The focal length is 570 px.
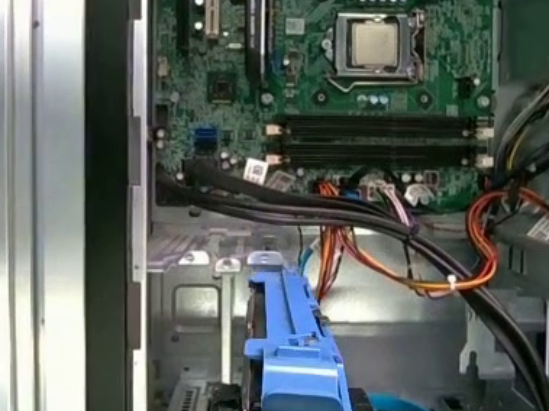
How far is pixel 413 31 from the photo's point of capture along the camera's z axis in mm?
406

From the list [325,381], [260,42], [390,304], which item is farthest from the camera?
[390,304]

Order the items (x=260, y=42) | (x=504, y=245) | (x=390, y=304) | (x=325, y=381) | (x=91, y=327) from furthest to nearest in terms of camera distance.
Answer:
(x=390, y=304) > (x=504, y=245) > (x=260, y=42) > (x=91, y=327) > (x=325, y=381)

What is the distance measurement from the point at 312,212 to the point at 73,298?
0.206 m

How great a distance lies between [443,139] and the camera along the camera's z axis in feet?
1.359

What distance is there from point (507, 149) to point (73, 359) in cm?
35.6

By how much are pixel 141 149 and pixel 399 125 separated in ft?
0.699

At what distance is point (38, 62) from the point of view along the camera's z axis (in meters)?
0.418

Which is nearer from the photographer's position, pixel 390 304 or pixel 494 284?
pixel 494 284

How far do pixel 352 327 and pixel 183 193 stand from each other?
0.558 feet

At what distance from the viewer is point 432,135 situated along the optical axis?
411 millimetres

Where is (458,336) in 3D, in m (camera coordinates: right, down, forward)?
(0.140, 0.100, 0.443)

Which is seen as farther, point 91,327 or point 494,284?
point 494,284

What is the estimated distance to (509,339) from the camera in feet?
1.076

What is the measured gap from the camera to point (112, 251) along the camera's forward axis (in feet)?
0.839

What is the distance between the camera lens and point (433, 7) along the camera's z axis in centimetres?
41.0

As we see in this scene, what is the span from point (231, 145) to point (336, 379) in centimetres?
29.5

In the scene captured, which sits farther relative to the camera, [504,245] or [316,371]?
[504,245]

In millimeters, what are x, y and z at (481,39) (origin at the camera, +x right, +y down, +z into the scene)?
(149, -120, 413)

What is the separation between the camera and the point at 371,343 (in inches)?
17.29

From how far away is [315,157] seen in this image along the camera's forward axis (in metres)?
0.407

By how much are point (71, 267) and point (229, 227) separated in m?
0.124

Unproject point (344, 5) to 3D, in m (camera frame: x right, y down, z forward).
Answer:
(0.050, -0.144, 0.406)
